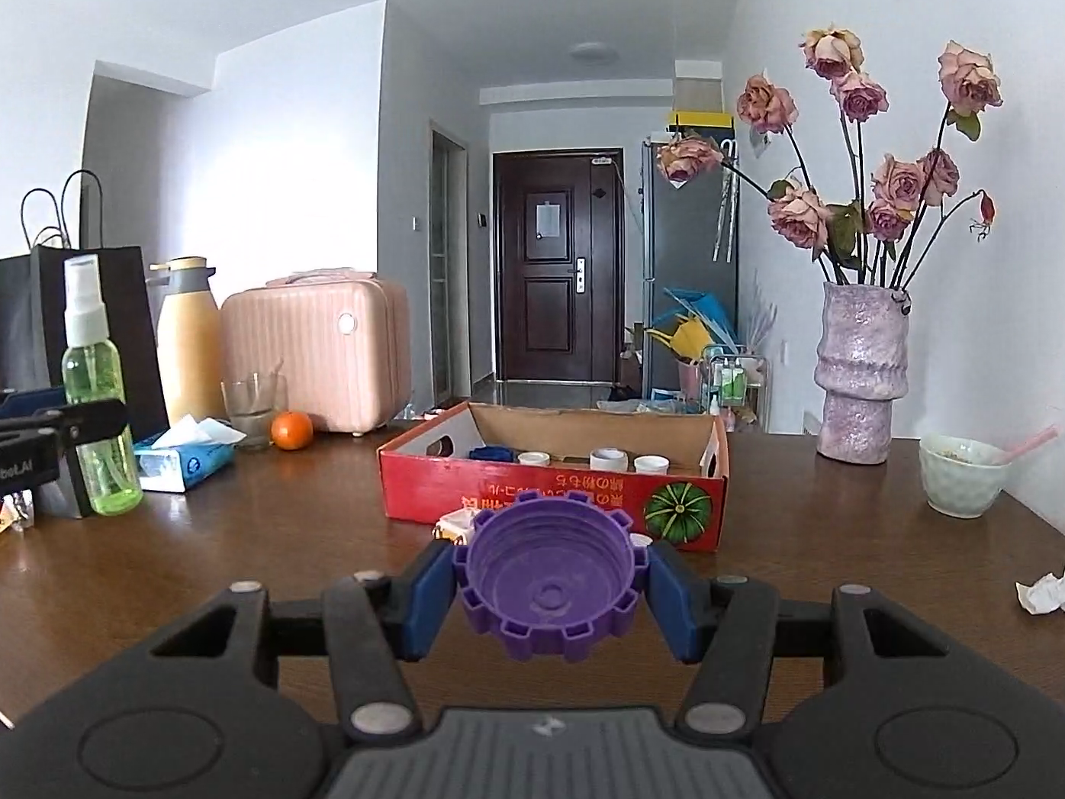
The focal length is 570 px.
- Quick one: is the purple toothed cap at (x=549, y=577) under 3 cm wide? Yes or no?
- No.
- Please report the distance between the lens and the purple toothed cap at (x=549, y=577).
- Depth: 14 cm.
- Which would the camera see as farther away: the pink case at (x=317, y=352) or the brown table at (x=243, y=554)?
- Looks like the pink case.
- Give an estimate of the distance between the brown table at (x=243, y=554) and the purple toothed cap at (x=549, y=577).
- Roughly 44 cm in a straight line.
